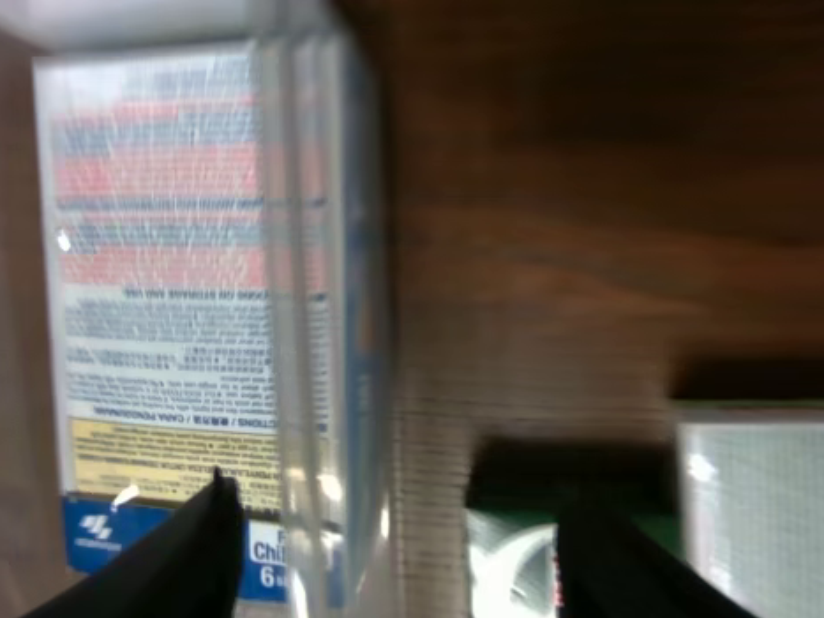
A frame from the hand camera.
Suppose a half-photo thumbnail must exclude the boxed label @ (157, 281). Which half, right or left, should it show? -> right
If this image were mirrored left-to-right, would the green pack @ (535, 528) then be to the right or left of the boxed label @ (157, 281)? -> left
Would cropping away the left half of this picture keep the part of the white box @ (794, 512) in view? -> yes
